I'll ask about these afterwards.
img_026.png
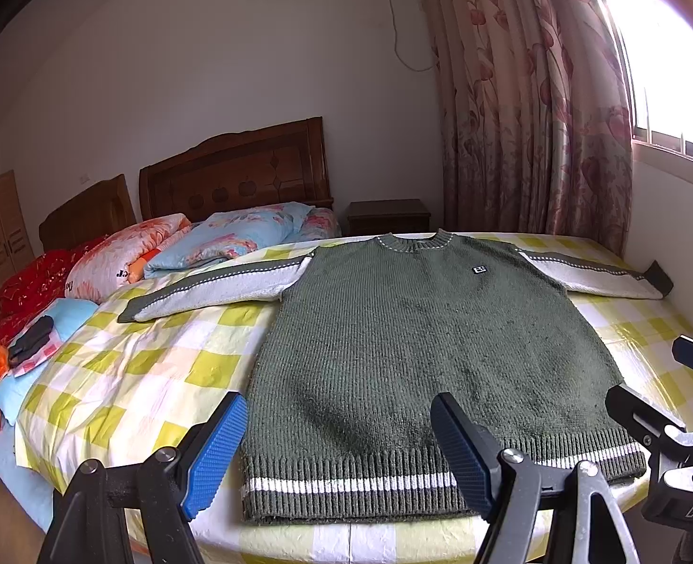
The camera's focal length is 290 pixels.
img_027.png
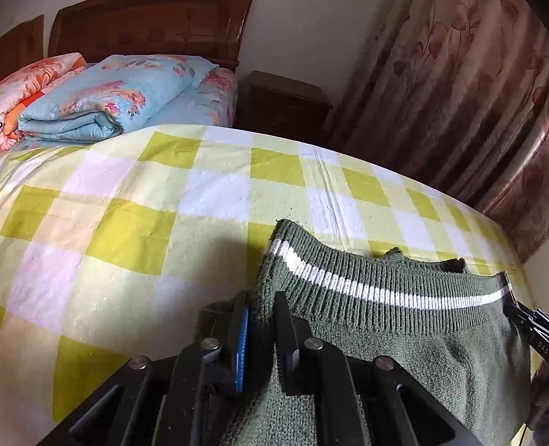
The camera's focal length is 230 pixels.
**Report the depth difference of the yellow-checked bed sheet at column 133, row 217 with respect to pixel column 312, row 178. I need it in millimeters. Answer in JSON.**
{"value_mm": -96}

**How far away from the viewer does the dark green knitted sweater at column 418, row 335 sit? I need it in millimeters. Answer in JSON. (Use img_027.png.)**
{"value_mm": 127}

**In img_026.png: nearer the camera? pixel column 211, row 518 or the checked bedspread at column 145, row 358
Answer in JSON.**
{"value": "pixel column 211, row 518"}

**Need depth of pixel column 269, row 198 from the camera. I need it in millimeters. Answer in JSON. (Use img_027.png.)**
{"value_mm": 208}

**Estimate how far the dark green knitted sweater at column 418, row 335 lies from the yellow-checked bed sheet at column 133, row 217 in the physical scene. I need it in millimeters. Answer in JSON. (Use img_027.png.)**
{"value_mm": 224}

